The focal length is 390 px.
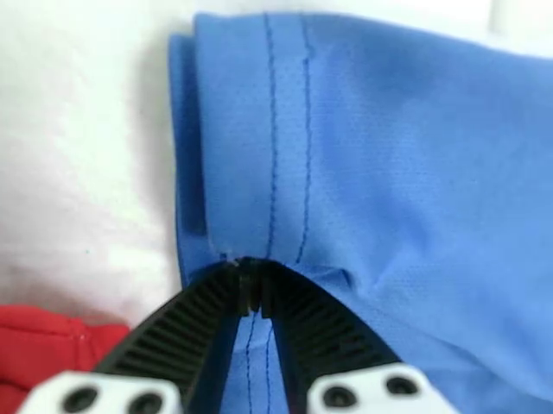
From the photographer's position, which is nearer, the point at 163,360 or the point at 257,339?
the point at 163,360

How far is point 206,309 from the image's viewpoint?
0.099m

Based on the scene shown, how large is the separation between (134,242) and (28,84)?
5.5cm

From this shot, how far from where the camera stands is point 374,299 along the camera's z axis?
0.458 ft

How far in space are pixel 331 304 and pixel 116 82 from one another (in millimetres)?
81

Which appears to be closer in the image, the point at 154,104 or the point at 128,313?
the point at 154,104

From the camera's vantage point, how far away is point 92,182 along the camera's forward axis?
0.118 m

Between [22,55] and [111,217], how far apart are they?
1.99 inches

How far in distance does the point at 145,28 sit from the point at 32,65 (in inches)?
1.22

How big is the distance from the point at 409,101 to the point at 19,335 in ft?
0.449

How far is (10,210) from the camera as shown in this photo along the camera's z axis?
0.397 ft

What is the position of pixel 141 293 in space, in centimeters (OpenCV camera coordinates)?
(-4.8, 3.1, 14.0)

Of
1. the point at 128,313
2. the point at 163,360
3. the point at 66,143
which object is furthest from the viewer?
the point at 128,313

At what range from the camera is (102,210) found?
12.3 centimetres

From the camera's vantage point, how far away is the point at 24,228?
12.5cm

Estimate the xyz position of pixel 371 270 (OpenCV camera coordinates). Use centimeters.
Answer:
(3.2, 2.1, 13.2)

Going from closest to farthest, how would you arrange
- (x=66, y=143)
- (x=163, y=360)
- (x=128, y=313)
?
(x=163, y=360) → (x=66, y=143) → (x=128, y=313)

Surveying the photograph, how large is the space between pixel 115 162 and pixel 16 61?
1.35 inches

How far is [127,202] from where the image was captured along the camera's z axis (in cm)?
12.2

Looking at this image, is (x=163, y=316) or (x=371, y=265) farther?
(x=371, y=265)

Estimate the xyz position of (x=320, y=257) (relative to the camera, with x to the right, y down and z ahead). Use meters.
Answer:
(0.014, 0.016, 0.125)

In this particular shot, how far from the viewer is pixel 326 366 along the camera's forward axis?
8.3 centimetres

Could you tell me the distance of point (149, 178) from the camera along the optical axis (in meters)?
0.119
